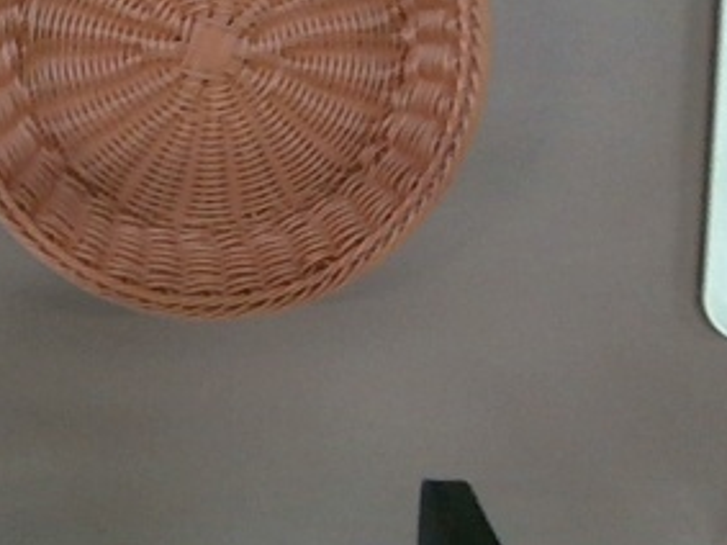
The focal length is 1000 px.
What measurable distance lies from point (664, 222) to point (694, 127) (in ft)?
0.199

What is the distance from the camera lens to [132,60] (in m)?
0.549

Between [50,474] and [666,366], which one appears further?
[666,366]

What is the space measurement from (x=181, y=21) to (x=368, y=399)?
267 millimetres

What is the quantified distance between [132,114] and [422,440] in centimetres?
28.2

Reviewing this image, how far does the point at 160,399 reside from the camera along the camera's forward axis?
0.631 meters

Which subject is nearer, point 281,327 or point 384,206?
point 384,206

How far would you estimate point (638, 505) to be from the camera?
2.325ft

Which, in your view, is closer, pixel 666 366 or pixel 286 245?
pixel 286 245

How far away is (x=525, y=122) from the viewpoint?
611 millimetres

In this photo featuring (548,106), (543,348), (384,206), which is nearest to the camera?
(384,206)

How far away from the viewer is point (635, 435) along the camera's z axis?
691mm

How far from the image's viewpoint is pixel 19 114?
539 mm

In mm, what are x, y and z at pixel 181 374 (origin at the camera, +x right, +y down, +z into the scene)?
(-116, 64, 628)

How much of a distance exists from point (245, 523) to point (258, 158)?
0.248m

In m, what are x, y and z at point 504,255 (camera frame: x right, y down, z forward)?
(0.084, -0.012, 0.637)

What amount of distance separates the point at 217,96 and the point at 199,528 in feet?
0.946

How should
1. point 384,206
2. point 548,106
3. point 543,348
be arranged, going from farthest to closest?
1. point 543,348
2. point 548,106
3. point 384,206

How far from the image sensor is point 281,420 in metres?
0.649

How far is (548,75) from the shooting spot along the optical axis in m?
0.604

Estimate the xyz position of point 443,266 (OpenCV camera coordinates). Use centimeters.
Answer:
(4.7, -0.5, 63.2)

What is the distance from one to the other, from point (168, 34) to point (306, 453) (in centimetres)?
28.3

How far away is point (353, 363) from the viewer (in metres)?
0.644
